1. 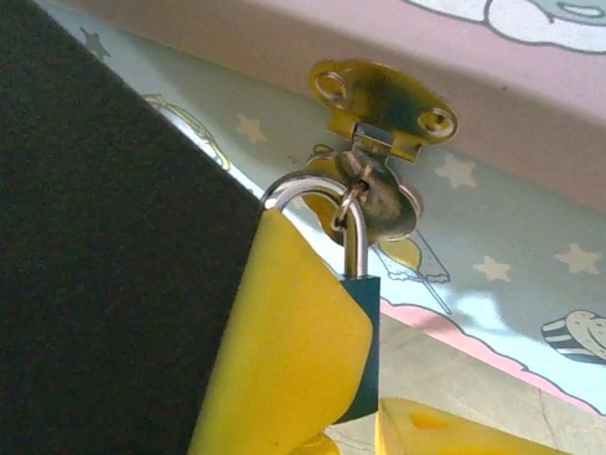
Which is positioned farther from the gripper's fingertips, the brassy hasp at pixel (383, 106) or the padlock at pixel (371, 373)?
the brassy hasp
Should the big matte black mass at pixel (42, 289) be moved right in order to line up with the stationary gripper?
yep
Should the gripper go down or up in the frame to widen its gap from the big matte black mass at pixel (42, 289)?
down
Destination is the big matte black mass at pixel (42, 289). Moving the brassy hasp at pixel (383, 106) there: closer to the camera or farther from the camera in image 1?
closer
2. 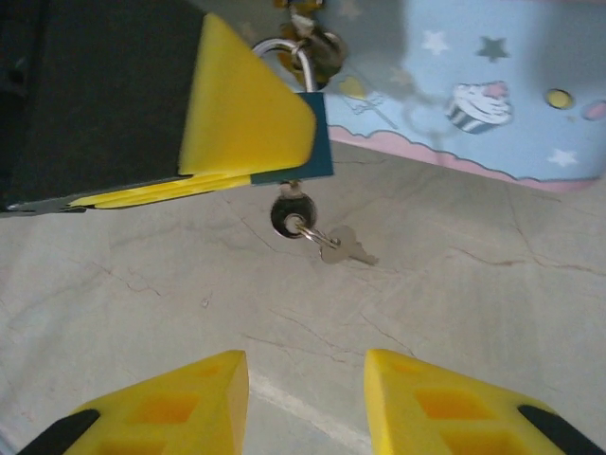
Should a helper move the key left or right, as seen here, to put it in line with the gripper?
left
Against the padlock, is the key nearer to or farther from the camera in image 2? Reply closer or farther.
farther
